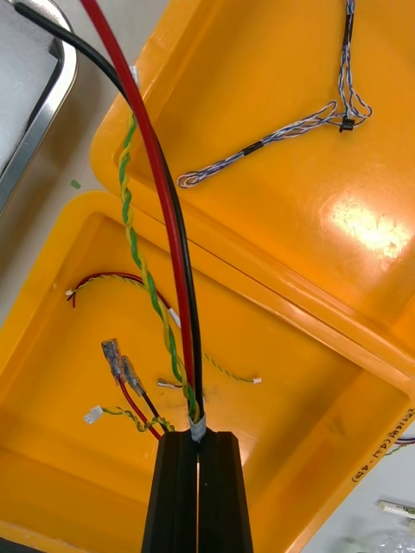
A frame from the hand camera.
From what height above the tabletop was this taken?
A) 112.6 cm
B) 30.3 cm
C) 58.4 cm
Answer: B) 30.3 cm
